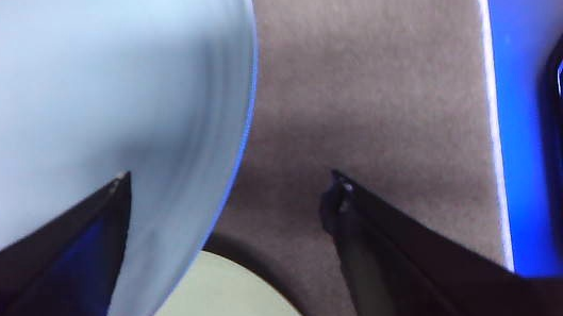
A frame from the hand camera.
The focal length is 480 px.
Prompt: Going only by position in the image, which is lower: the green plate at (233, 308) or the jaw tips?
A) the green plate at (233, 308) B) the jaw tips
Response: A

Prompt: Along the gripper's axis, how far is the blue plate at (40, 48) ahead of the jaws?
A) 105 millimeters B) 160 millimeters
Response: A

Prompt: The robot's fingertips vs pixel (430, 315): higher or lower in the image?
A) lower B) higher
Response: B

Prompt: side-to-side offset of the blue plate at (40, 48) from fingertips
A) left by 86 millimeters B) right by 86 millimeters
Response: A

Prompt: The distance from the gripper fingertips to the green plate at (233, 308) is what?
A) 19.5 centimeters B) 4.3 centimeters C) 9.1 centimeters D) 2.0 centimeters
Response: A

